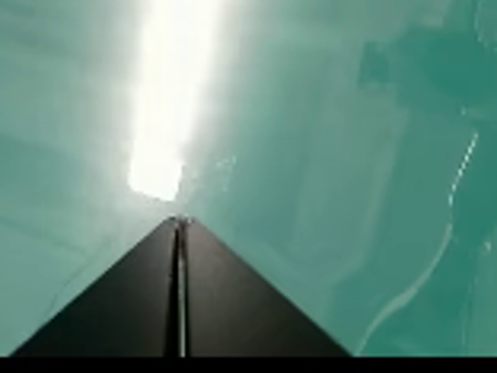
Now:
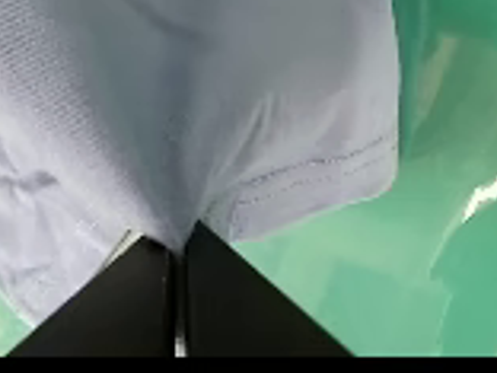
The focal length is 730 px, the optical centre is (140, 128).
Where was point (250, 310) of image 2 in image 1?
on the gripper
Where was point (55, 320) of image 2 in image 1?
on the gripper
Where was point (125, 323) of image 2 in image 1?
on the gripper
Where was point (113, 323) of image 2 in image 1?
on the gripper
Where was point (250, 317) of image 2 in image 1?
on the gripper
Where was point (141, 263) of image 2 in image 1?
on the gripper
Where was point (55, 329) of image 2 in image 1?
on the gripper
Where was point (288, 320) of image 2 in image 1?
on the gripper
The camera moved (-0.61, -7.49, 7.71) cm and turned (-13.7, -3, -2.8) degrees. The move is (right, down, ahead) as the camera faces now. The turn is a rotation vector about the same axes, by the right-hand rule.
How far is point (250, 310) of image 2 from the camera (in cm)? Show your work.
Match in image 1: it moves with the camera, so can't triangulate
Estimated depth: about 11.6 cm
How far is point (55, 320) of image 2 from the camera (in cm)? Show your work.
Match in image 1: it moves with the camera, so can't triangulate
Estimated depth: about 11.5 cm
